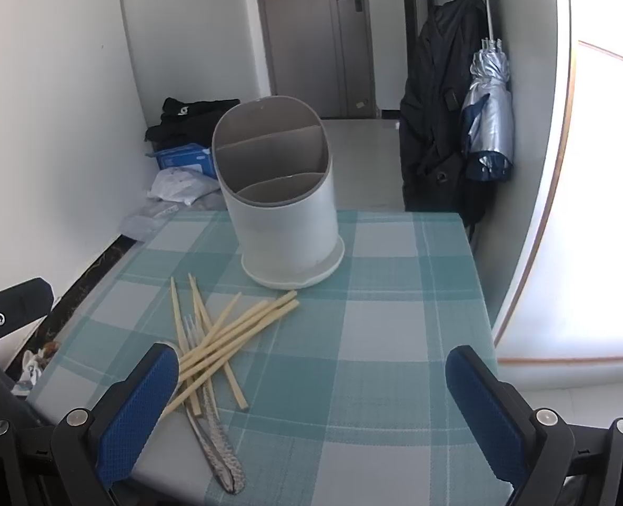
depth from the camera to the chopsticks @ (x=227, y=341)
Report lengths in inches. 11.4 inches.
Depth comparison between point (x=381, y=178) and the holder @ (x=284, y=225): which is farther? Point (x=381, y=178) is more distant.
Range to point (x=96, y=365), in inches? Around 10.5 inches.
